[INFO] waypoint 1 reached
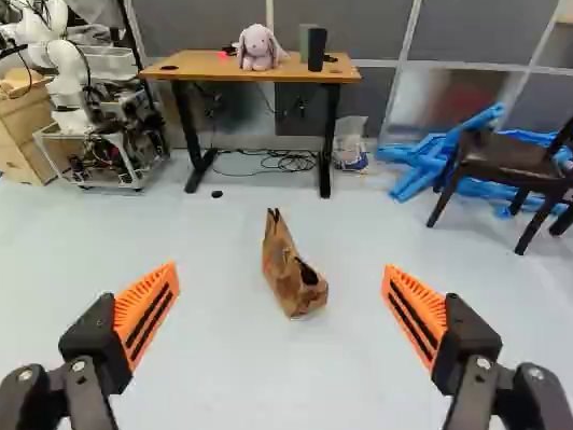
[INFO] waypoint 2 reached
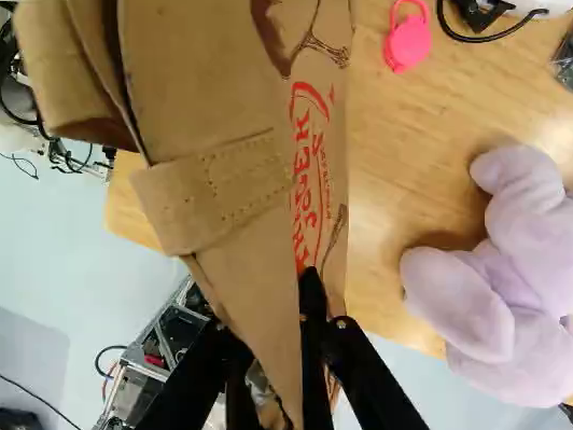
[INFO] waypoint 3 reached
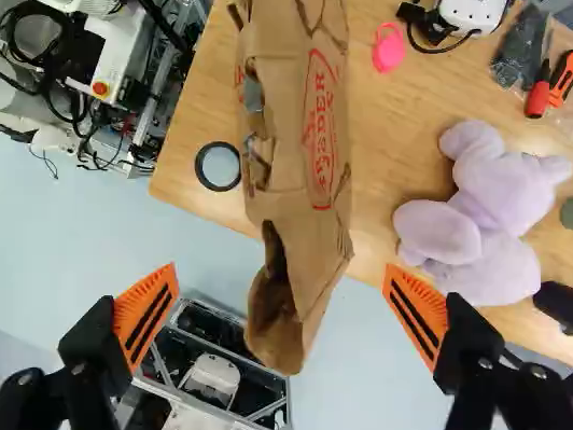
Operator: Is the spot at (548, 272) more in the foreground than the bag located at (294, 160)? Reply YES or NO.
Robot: NO
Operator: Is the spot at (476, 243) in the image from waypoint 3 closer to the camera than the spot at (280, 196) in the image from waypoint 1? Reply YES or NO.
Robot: YES
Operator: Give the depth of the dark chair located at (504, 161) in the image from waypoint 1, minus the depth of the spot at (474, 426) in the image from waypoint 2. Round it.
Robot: -0.31 metres
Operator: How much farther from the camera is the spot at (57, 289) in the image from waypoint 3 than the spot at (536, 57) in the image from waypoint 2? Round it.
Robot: 0.89 metres
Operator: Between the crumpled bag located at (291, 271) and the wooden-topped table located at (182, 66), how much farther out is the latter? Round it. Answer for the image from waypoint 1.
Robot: 0.33 metres
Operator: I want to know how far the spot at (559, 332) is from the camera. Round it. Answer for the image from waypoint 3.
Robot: 0.57 metres
